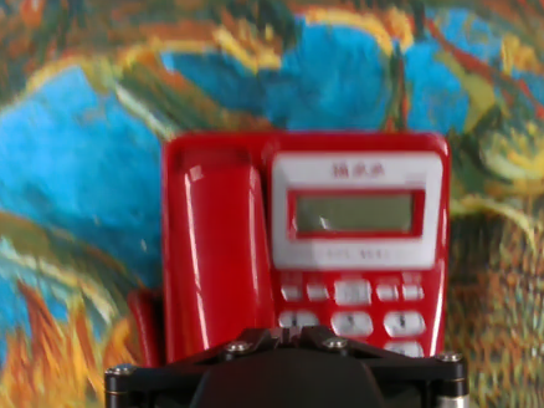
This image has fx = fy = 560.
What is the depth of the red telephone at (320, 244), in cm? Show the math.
Actual size ≈ 15.8 cm
Edge pixels: (164, 248), (446, 242)
Size in pixels = √((446 - 164)² + (248 - 242)²) = 282 px
Distance = focal length · actual size / size in pixels = 560 · 15.8 / 282 = 31.4 cm
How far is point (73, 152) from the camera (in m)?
0.37
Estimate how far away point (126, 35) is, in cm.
36.5
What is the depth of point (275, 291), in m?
0.32
